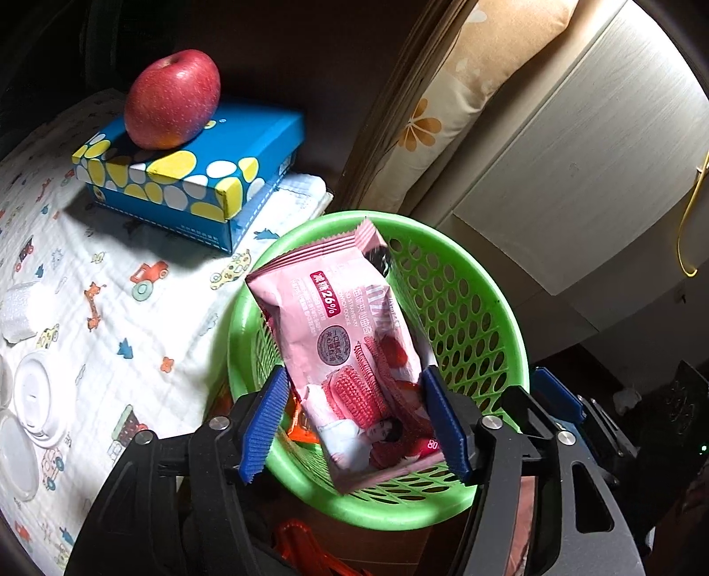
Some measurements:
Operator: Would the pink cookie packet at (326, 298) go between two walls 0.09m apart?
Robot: yep
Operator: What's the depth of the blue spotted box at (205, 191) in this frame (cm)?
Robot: 16.0
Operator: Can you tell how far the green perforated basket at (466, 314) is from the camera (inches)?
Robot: 11.8
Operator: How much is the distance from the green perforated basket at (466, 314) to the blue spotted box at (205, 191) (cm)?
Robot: 28.9
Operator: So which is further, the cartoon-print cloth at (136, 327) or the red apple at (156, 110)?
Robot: cartoon-print cloth
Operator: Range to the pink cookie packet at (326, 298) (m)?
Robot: 0.120
